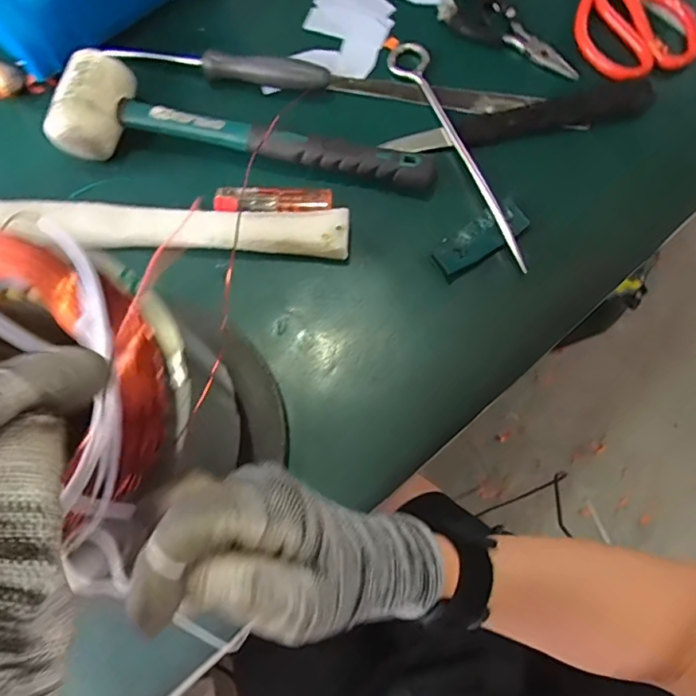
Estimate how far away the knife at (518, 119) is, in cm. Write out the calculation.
Opposite edges: (382, 145), (655, 93)
Physical size parallel to the image plane ≈ 21.8 cm
Size in pixels = √((655 − 382)² + (145 − 93)²) = 278 px
Focal length ≈ 530 px
Distance from the camera = focal length × physical size ÷ size in pixels = 530 × 21.8 ÷ 278 = 41.6 cm
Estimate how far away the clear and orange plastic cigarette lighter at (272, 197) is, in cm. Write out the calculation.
Opposite edges: (213, 199), (332, 199)
Physical size parallel to the image plane ≈ 9.0 cm
Size in pixels = 332 − 213 = 119 px
Distance from the camera = focal length × physical size ÷ size in pixels = 530 × 9.0 ÷ 119 = 40.1 cm
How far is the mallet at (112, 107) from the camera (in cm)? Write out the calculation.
Opposite edges: (63, 73), (429, 191)
Physical size parallel to the image plane ≈ 28.5 cm
Size in pixels = √((429 − 63)² + (191 − 73)²) = 385 px
Distance from the camera = focal length × physical size ÷ size in pixels = 530 × 28.5 ÷ 385 = 39.2 cm
